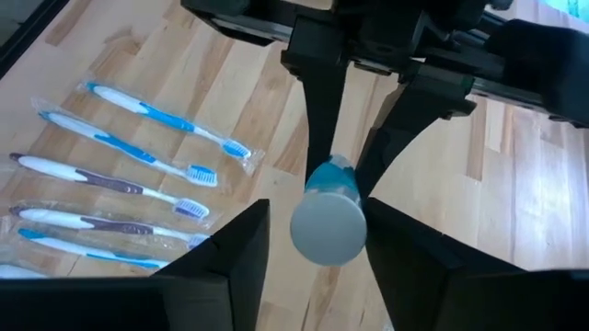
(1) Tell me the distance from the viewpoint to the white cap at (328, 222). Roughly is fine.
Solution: 9 cm.
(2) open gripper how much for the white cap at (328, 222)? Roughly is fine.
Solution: 2 cm.
